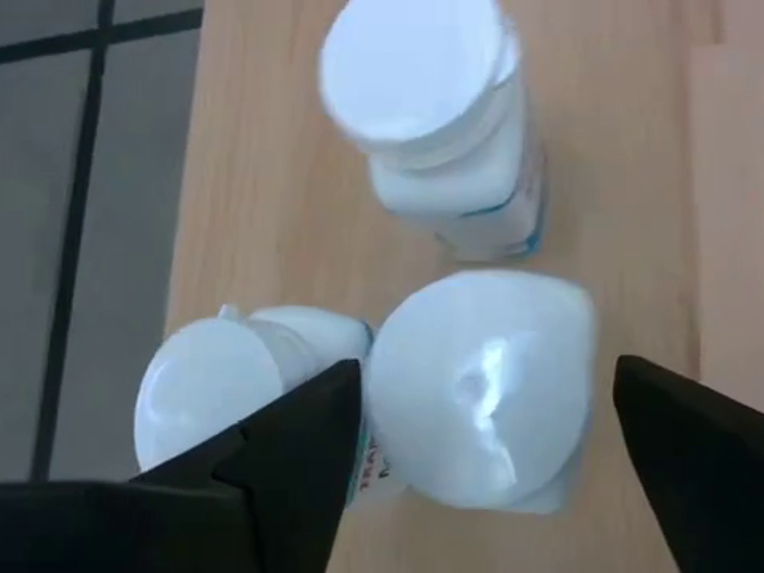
Tell me which way, left or right, the TCP should go for the white bottle at (422, 77).
Answer:
left
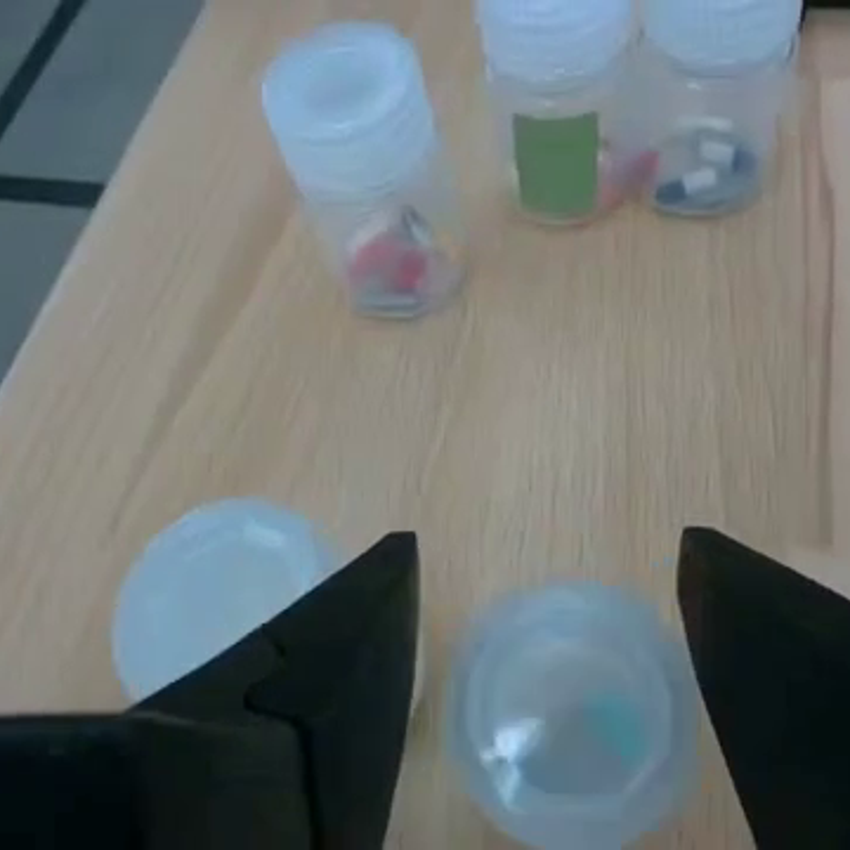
Tell me which way, left or right, the TCP should go for the small translucent bottle at (345, 105).
Answer:
left
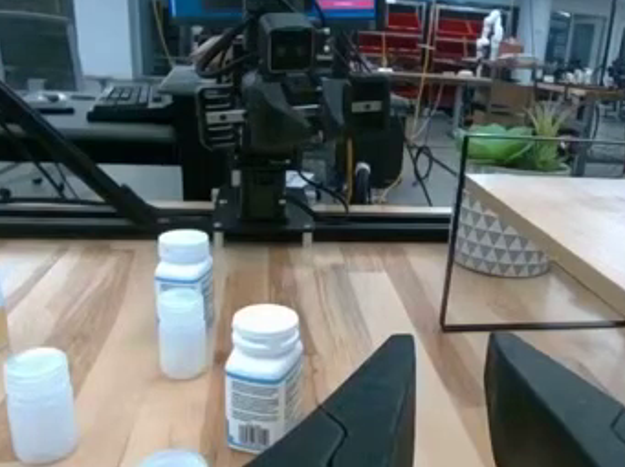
Tell me which way, left or right, the TCP should go for the labelled white bottle at (264, 365).
Answer:
left
